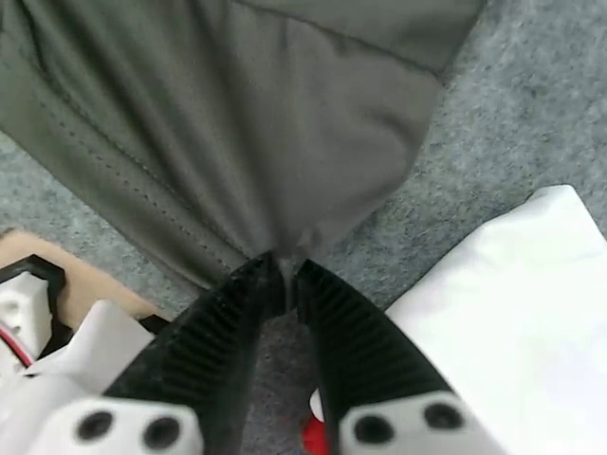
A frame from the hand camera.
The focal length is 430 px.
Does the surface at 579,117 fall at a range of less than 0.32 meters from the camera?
Yep.
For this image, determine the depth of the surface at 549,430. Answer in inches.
7.8 inches.
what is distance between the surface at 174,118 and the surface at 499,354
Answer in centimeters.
16.7 centimeters.
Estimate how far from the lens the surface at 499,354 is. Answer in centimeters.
18.9 centimeters.
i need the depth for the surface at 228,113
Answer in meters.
0.161 meters.
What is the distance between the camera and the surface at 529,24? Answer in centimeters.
17.0 centimeters.
